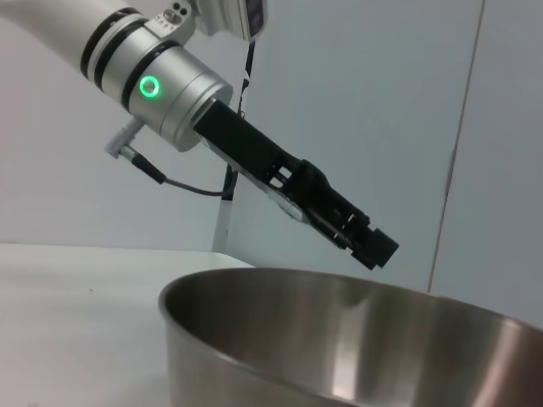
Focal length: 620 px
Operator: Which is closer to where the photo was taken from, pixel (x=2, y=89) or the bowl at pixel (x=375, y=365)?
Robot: The bowl at pixel (x=375, y=365) sits closer.
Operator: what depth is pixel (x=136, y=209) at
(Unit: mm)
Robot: I'd say 860 millimetres.
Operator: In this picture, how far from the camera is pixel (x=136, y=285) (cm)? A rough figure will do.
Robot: It's roughly 67 centimetres from the lens.
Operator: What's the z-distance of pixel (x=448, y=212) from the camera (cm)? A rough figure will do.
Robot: Maybe 65 centimetres.
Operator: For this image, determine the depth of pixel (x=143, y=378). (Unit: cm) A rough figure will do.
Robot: Looks like 42 centimetres.
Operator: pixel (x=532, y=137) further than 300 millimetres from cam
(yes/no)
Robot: Yes
